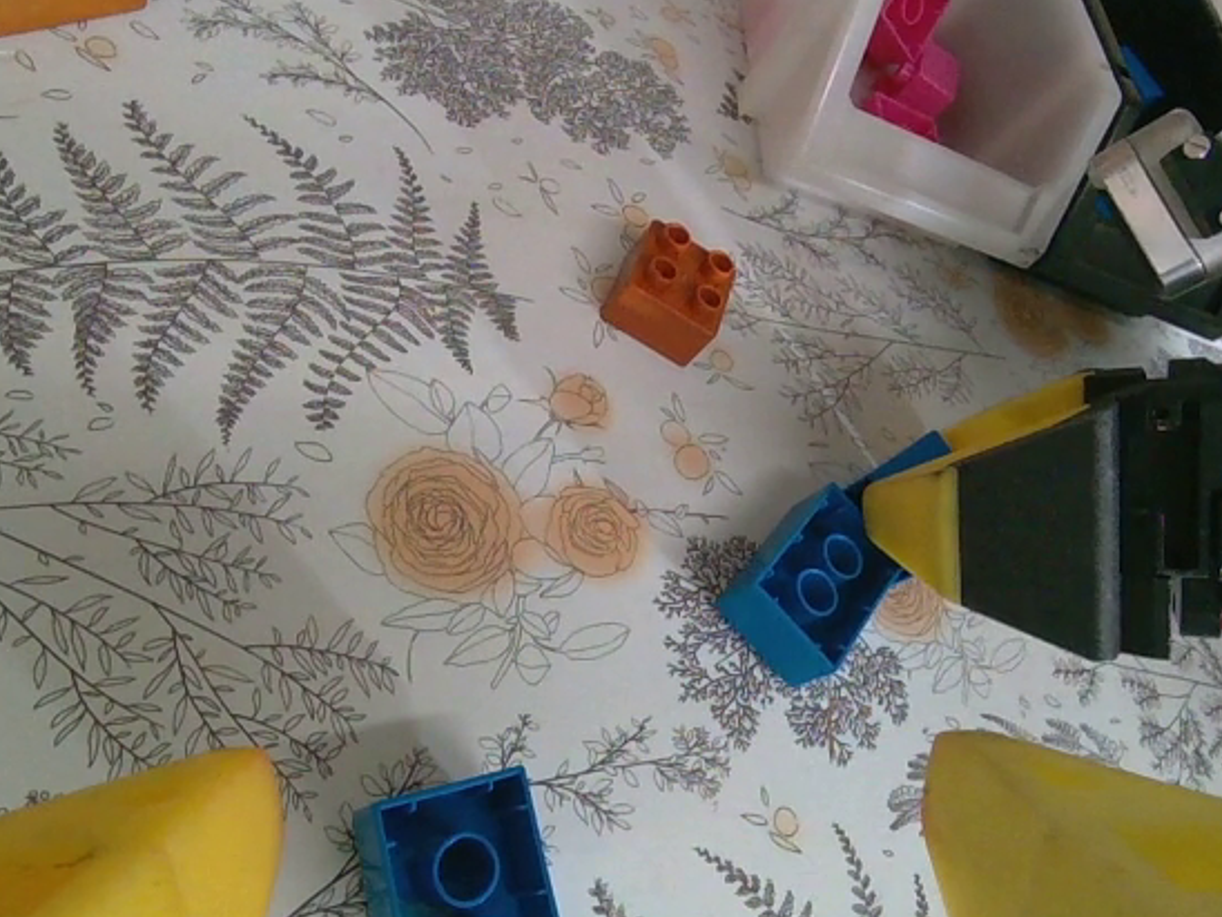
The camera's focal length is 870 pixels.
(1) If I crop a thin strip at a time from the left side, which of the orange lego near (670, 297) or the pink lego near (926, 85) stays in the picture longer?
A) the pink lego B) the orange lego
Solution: A) the pink lego
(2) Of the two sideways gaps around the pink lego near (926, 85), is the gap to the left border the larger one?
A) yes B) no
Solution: A) yes
